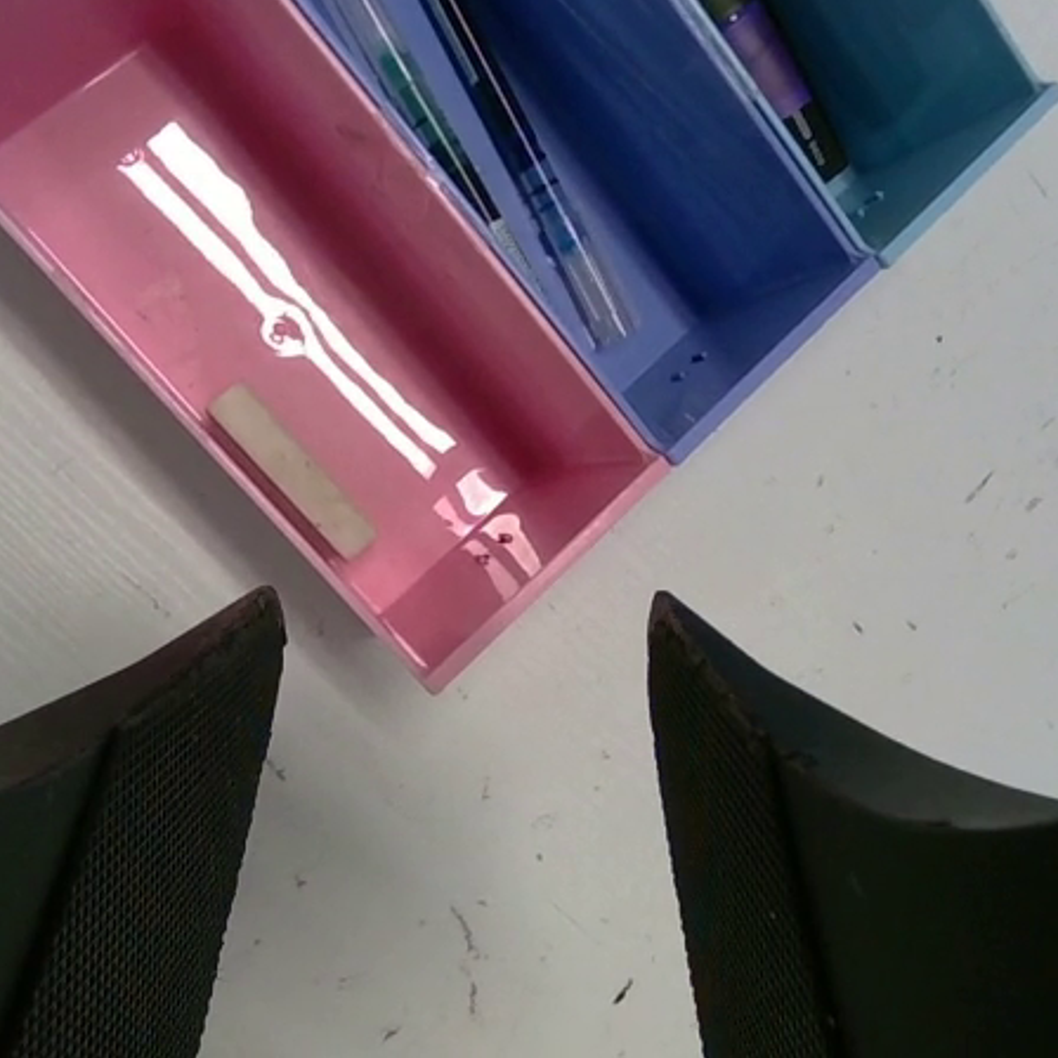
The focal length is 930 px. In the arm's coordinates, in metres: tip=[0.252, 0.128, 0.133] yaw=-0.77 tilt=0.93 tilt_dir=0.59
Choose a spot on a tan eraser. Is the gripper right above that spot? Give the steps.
Tan eraser: pixel (242, 414)
Going straight down, the gripper lands at: (365, 573)
Error right in the image ≈ -0.035 m
Error up in the image ≈ 0.042 m
Image right, in the arm's axes = (cos(yaw), sin(yaw)) = (cos(-0.77), sin(-0.77)) = (0.718, -0.696)
Image up, in the arm's axes = (-sin(yaw), cos(yaw)) = (0.696, 0.718)
Move = error right * image right + error up * image up = -0.035 * (0.718, -0.696) + 0.042 * (0.696, 0.718) = (0.004, 0.055) m
Target = tip + move = (0.252, 0.128) + (0.004, 0.055) = (0.256, 0.183) m
Length of the move = sqrt(0.004^2 + 0.055^2) = 0.055 m
Lined up (within 0.02 m)? 0.055 >= 0.02, so no
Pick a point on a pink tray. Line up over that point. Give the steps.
Pink tray: pixel (126, 88)
Going straight down, the gripper lands at: (365, 573)
Error right in the image ≈ -0.066 m
Error up in the image ≈ 0.128 m
Image right, in the arm's axes = (cos(yaw), sin(yaw)) = (cos(-0.77), sin(-0.77)) = (0.718, -0.696)
Image up, in the arm's axes = (-sin(yaw), cos(yaw)) = (0.696, 0.718)
Move = error right * image right + error up * image up = -0.066 * (0.718, -0.696) + 0.128 * (0.696, 0.718) = (0.042, 0.138) m
Target = tip + move = (0.252, 0.128) + (0.042, 0.138) = (0.294, 0.266) m
Length of the move = sqrt(0.042^2 + 0.138^2) = 0.144 m
Lined up already (within 0.02 m)? 0.144 >= 0.02, so no
